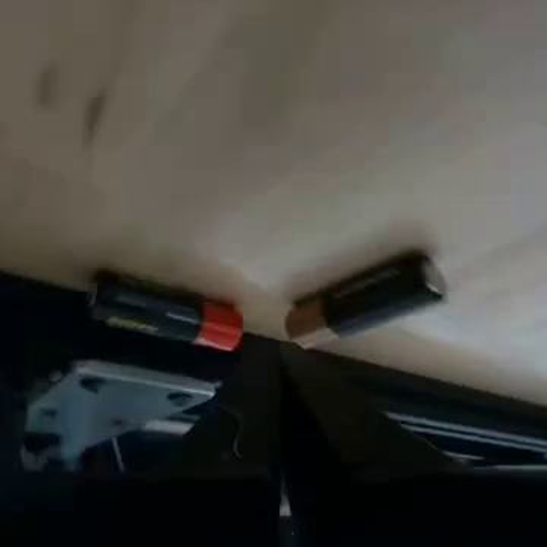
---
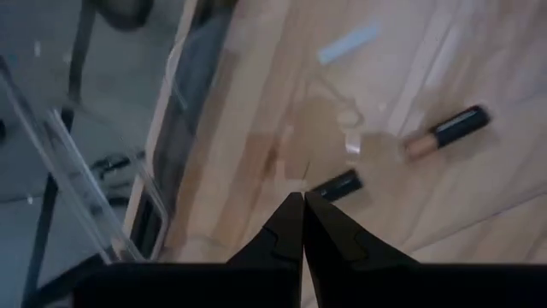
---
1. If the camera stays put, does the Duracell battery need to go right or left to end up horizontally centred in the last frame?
Left.
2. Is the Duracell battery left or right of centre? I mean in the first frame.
Right.
